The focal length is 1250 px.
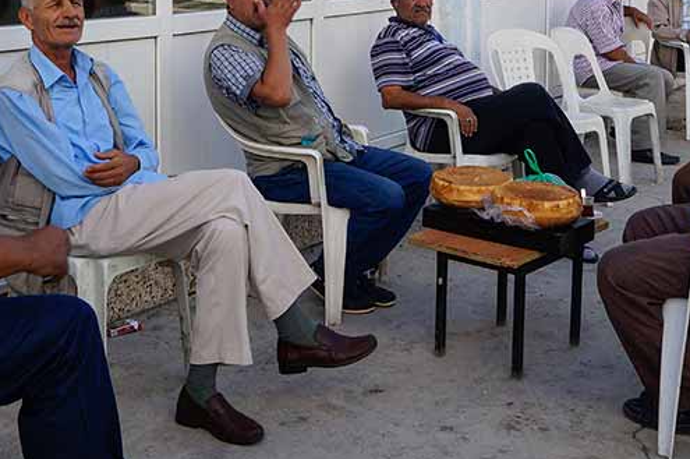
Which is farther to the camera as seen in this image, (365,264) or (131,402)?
(365,264)

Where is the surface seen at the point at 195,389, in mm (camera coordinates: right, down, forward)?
(-428, 458, 3607)

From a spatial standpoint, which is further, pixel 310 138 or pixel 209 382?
pixel 310 138

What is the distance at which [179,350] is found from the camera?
14.3 feet

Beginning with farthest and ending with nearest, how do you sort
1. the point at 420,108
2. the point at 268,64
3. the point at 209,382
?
the point at 420,108 → the point at 268,64 → the point at 209,382

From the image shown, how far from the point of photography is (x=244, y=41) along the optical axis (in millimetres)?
4639

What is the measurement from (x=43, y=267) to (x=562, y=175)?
3.55 metres

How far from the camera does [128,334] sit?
4521mm

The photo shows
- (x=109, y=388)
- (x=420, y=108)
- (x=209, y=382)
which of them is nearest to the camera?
(x=109, y=388)

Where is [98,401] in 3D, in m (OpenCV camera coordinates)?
(-0.53, 0.36, 2.68)

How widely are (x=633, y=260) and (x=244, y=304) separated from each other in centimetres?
111

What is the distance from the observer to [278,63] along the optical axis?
4.52 meters

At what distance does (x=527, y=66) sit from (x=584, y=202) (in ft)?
10.1

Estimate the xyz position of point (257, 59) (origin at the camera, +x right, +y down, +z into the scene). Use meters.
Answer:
(-0.33, -0.63, 4.60)

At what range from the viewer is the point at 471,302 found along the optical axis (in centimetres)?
500

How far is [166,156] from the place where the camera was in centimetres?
501

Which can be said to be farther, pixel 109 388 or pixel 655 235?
pixel 655 235

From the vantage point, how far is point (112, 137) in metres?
3.90

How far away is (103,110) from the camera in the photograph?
12.9 feet

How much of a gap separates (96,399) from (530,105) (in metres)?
3.42

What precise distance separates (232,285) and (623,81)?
4.90 m

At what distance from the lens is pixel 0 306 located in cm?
265

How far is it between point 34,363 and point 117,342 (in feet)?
6.10
